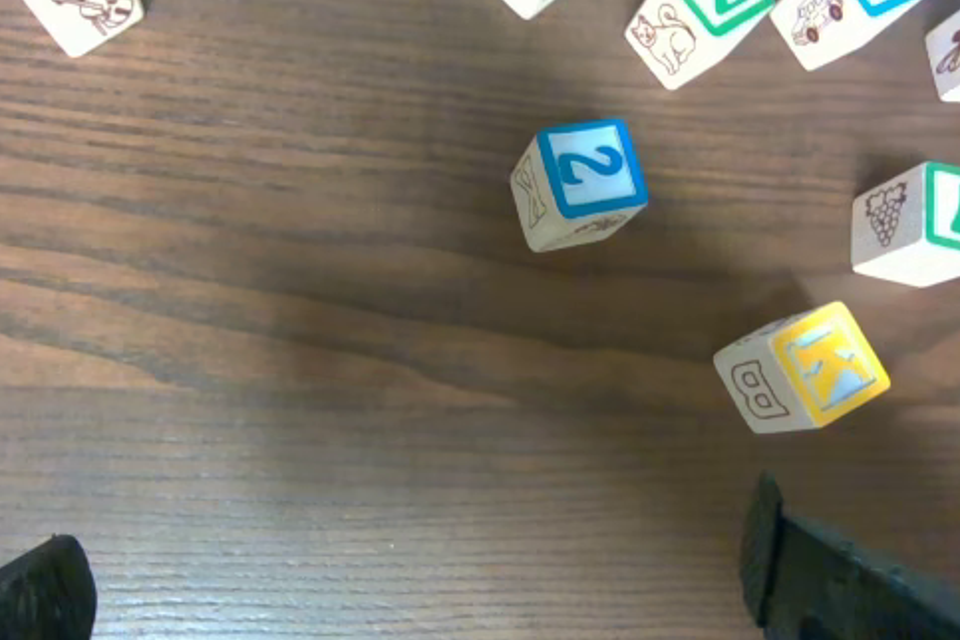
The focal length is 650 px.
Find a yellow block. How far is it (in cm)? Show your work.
Position in the image: (835, 372)
Edge pixels: (803, 319), (856, 408)
Span in pixels = sqrt((856 - 803)^2 + (408 - 319)^2) = 104 px
Actual span: about 3.0 cm
Depth = focal length * actual span / span in pixels = 650 * 3.0 / 104 = 18.8 cm
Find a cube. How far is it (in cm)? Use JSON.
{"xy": [929, 219], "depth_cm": 20.7}
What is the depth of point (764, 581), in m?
0.091
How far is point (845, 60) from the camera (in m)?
0.250
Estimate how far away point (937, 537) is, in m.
0.217
